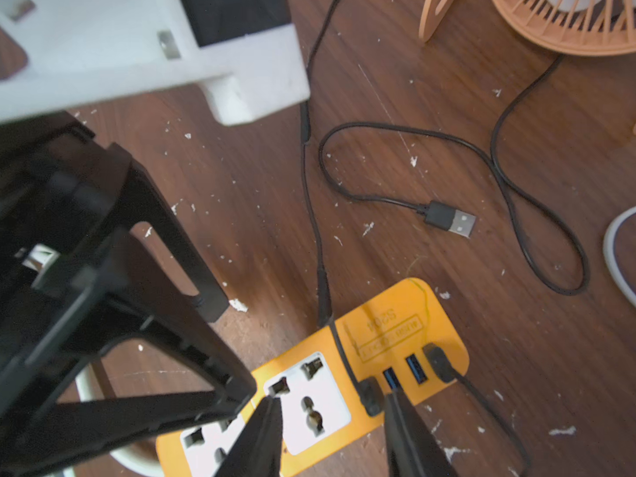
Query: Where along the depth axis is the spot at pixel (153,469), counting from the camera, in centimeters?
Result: It's 17.1 cm away.
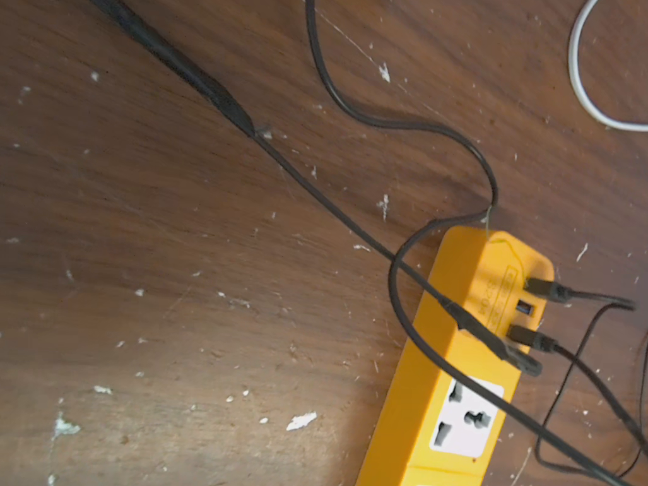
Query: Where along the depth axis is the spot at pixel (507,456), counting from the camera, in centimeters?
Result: It's 24.0 cm away.
